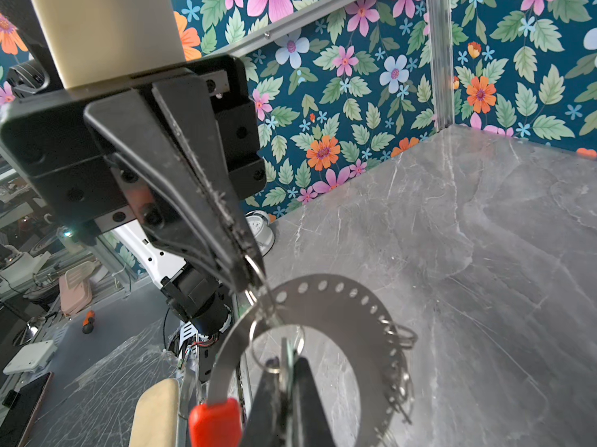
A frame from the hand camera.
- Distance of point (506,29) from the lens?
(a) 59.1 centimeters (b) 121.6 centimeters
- (a) 59.1 centimeters
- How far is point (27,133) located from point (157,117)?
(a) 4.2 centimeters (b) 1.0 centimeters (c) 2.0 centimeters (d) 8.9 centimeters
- (a) 4.2 centimeters
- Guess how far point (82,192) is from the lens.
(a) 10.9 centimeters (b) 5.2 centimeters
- (a) 10.9 centimeters
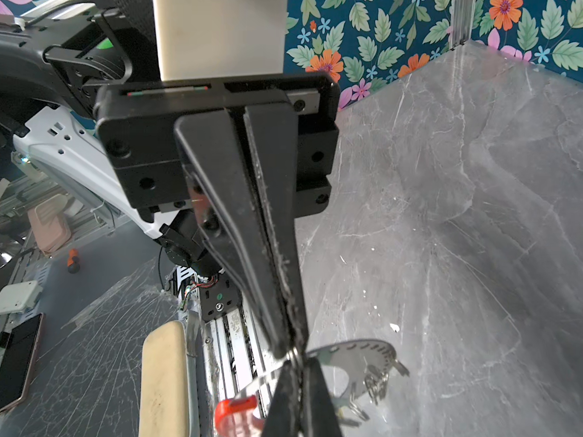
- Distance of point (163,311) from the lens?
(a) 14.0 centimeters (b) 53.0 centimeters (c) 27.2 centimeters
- (b) 53.0 centimeters
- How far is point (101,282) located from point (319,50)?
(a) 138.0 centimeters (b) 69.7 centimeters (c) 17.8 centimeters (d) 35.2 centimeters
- (b) 69.7 centimeters
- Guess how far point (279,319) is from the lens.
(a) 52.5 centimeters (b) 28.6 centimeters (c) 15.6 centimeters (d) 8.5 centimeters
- (d) 8.5 centimeters
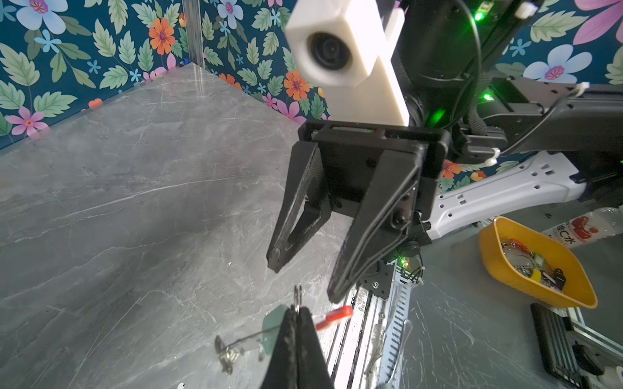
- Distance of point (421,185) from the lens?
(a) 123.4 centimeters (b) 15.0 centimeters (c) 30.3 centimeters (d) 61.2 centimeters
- (b) 15.0 centimeters
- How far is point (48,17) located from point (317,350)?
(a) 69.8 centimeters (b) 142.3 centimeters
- (a) 69.8 centimeters
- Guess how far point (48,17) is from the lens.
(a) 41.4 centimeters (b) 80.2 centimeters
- (a) 41.4 centimeters
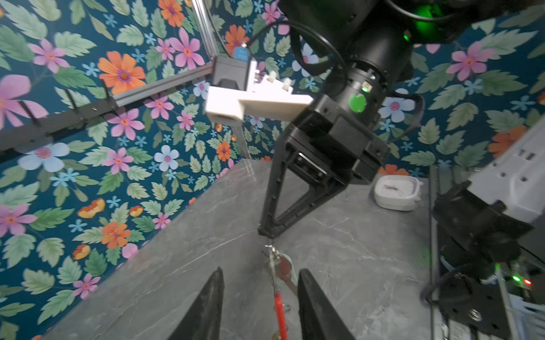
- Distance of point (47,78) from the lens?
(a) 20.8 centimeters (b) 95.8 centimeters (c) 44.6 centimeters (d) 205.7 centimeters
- (c) 44.6 centimeters
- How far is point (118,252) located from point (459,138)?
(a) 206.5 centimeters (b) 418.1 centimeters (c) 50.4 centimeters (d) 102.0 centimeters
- (d) 102.0 centimeters
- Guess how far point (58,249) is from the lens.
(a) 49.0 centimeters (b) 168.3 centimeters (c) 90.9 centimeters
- (a) 49.0 centimeters
